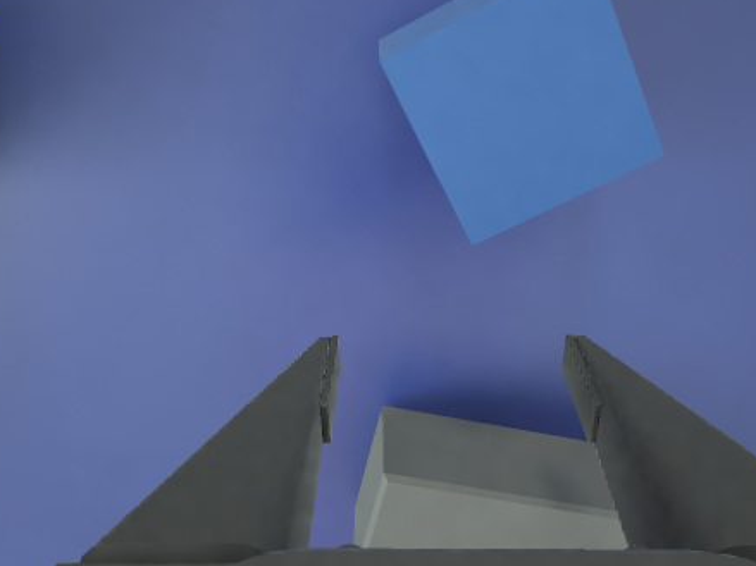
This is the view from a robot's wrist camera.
My hand camera: how far up or down to the block @ (481, 487) from my aim?
down by 5.1 centimetres

Quick one: lateral offset from the jaws to the block @ (481, 487)?
right by 1.1 centimetres

sideways + vertical offset from gripper axis to the cube @ (522, 92)
right by 1.1 centimetres, up by 5.8 centimetres

What forward advance puts the fingertips level with the block @ (481, 487)?
0.9 centimetres

